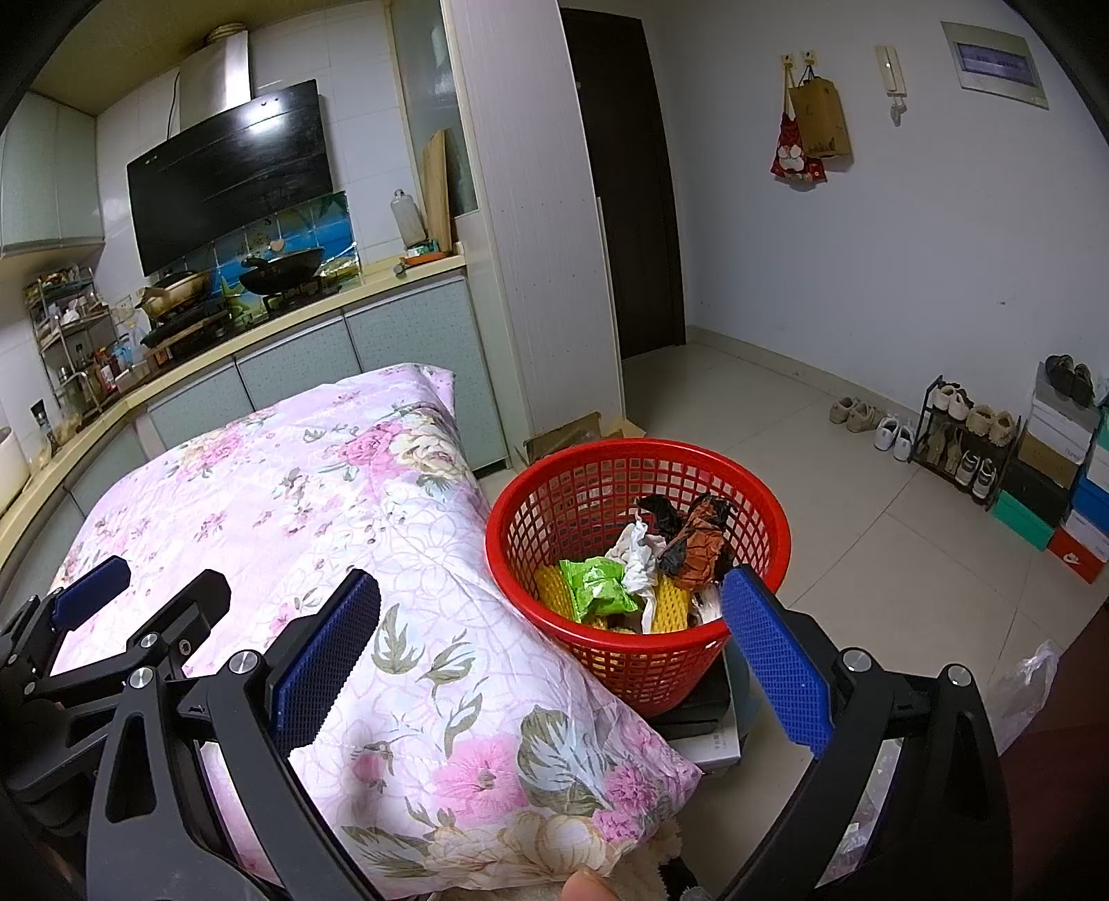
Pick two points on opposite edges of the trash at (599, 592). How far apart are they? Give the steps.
Physical span ~ 4.8 cm
Opposite edges: (593, 557), (604, 616)
Span in pixels = sqrt((604 - 593)**2 + (616 - 557)**2) = 60 px
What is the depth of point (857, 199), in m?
1.11
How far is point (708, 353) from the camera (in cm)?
221.6
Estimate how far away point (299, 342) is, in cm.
103.4
